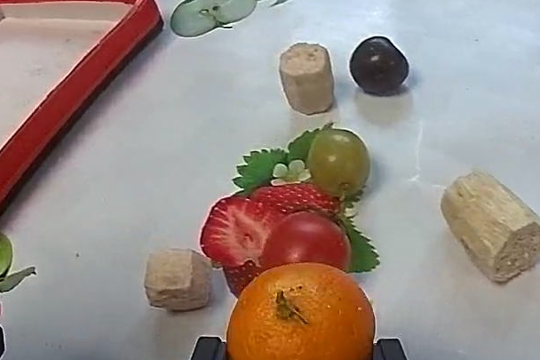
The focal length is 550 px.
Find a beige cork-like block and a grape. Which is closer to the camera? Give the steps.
Beige cork-like block: pixel (500, 232), depth: about 17.7 cm
Grape: pixel (337, 160), depth: about 21.5 cm
Depths: 17.7 < 21.5
Closer to the camera: beige cork-like block
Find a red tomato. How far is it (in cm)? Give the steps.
Position in the image: (303, 236)
Opposite edges: (266, 240), (347, 241)
Size in the image = sqrt((347 - 266)^2 + (241 - 240)^2) = 81 px
Real size: about 2.9 cm
Depth = focal length * real size / size in the image = 550 * 2.9 / 81 = 19.7 cm
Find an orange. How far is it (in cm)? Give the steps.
Position in the image: (303, 324)
Opposite edges: (226, 338), (373, 338)
Size in the image = 373 - 226 = 147 px
Real size: about 3.2 cm
Depth = focal length * real size / size in the image = 550 * 3.2 / 147 = 12.0 cm
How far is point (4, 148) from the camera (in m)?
0.246
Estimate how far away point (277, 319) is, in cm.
11.3
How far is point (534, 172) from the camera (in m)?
0.219
